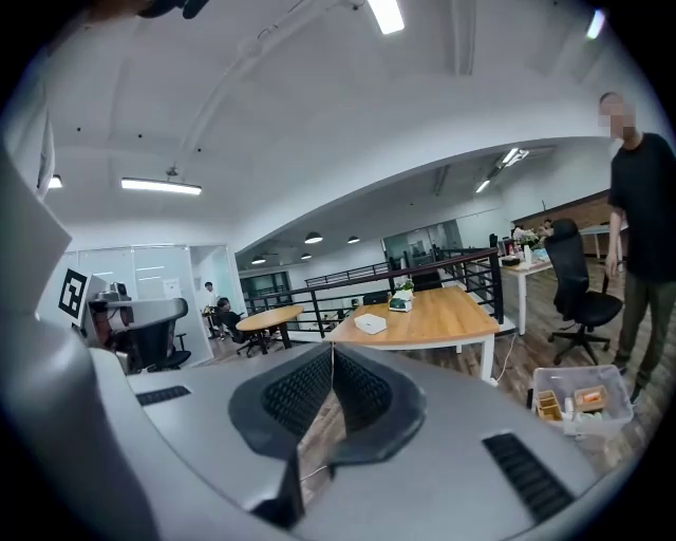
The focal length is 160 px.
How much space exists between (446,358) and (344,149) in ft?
9.924

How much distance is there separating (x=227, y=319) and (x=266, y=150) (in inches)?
133.08

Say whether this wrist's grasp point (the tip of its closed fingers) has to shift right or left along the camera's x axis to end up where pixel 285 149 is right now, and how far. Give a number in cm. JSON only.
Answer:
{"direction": "left", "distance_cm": 91.0}

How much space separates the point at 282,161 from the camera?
2.661 metres

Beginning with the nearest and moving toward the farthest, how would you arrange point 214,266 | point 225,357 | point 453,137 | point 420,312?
point 420,312, point 453,137, point 225,357, point 214,266

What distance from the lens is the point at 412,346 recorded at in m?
0.745

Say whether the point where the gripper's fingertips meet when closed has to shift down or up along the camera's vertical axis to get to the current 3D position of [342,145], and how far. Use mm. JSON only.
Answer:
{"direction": "up", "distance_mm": 1896}

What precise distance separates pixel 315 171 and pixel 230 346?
4169 mm

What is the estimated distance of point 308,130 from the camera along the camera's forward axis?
228.9cm

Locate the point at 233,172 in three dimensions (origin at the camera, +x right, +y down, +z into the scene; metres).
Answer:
(-2.247, -2.122, 2.952)

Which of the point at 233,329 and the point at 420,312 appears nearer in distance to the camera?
the point at 420,312

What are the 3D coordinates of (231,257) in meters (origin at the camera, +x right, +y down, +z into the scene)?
(-2.488, -0.238, 3.520)

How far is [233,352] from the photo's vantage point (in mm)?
2841

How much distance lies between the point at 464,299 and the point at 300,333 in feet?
9.449

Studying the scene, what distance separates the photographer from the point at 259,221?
3107mm

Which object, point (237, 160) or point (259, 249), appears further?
point (259, 249)

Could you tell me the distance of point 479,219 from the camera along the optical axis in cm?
484.3

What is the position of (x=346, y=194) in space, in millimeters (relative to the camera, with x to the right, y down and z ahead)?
(182, -1015, 2135)

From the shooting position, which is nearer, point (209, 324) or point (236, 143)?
point (236, 143)

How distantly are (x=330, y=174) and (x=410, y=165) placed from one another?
1154mm

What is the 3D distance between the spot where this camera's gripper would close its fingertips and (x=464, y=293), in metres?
1.518

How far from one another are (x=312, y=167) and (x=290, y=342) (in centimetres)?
315.8

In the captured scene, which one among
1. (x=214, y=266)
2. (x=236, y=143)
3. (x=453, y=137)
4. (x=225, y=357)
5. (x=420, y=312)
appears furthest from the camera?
(x=214, y=266)

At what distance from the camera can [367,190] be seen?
6.845 ft

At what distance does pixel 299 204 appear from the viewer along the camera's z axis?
2544 millimetres

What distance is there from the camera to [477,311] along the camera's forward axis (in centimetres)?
76.8

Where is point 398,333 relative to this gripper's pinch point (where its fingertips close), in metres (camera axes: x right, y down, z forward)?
(0.382, 0.332, 0.746)
